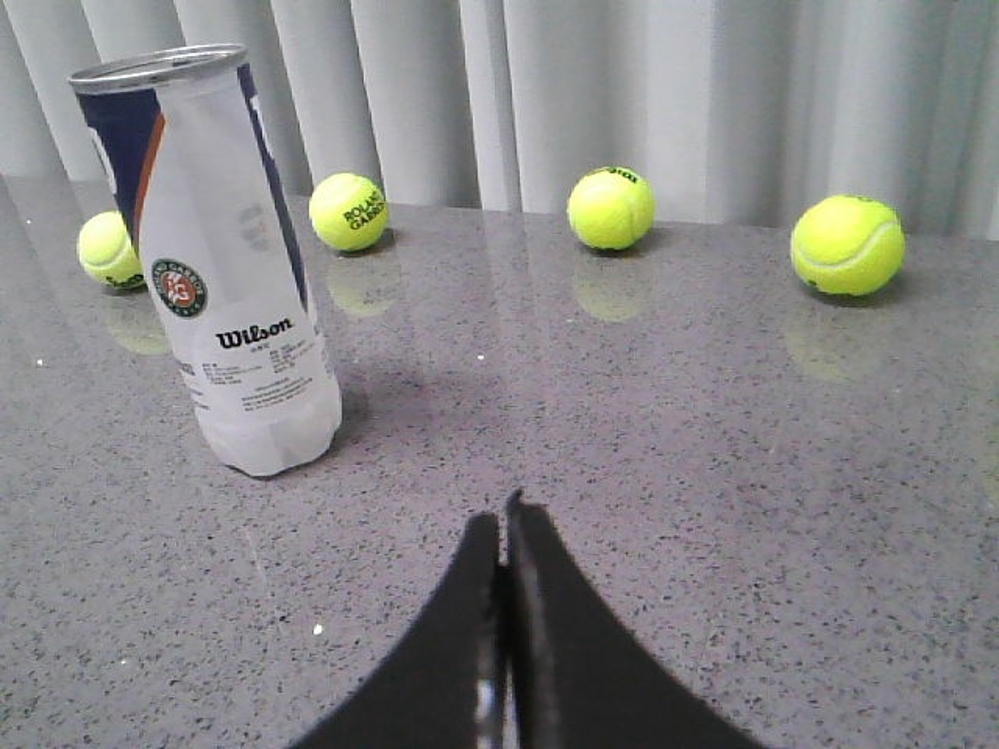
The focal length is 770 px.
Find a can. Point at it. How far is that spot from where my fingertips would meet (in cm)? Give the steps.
Where the fingertips would meet: pixel (514, 567), depth ~ 11.7 cm
Can: pixel (219, 250), depth ~ 34.3 cm
Forward = object depth - fingertip depth = 34.3 - 11.7 = 22.6 cm
Right of the fingertips ~ -12.5 cm
Down from the fingertips ~ -7.9 cm
Total distance = sqrt(forward**2 + right**2 + down**2) = sqrt(22.6**2 + (-12.5)**2 + (-7.9)**2) = 27.0 cm
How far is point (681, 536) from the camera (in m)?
0.34
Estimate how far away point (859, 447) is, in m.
0.39
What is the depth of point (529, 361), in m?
0.49
